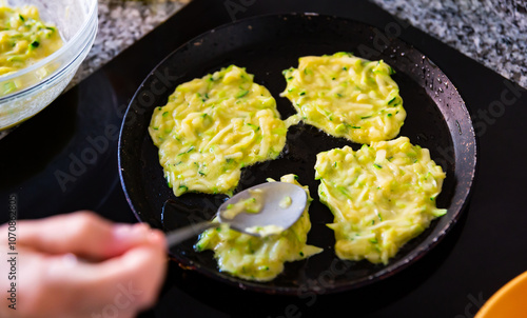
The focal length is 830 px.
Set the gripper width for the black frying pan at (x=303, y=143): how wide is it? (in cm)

The black frying pan at (x=303, y=143): about 27.1 centimetres.

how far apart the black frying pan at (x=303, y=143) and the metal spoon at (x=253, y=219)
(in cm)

9.2 centimetres or so.

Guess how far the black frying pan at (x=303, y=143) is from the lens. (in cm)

Roughly 62.9 centimetres.

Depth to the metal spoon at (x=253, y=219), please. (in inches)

Depth: 22.2 inches.

